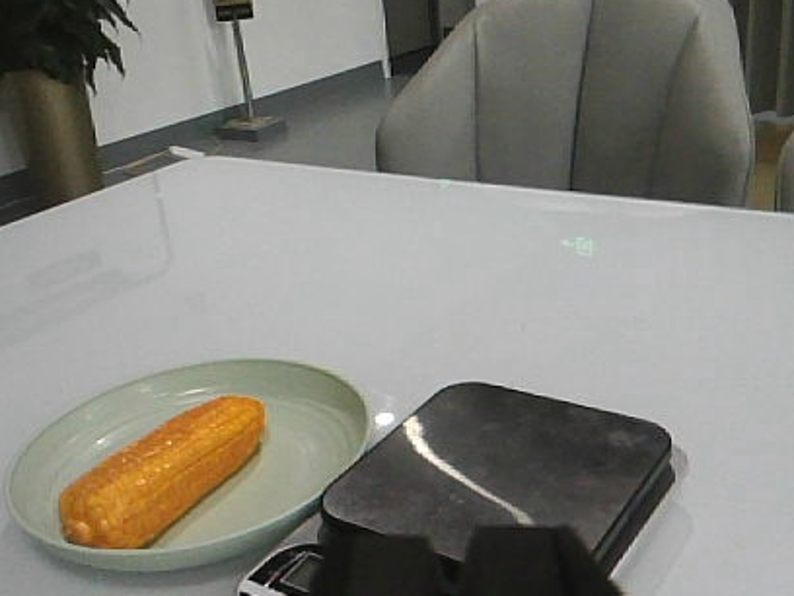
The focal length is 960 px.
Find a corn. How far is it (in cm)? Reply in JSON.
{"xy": [119, 507], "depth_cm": 46.3}
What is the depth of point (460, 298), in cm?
75.5
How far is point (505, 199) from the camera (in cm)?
97.7
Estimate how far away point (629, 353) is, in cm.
64.6
